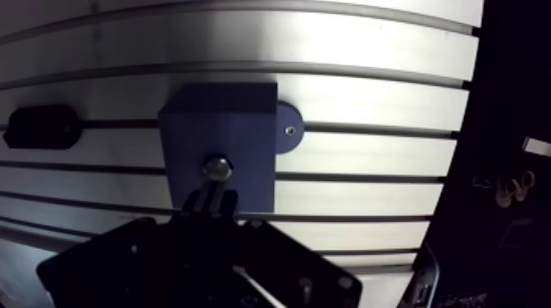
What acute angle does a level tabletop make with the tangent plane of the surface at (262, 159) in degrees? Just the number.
1
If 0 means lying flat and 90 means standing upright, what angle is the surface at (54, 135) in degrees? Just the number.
13
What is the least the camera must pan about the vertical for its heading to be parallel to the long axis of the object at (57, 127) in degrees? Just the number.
86
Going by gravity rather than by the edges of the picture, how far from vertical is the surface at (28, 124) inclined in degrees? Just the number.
60
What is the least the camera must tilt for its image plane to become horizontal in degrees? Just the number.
28
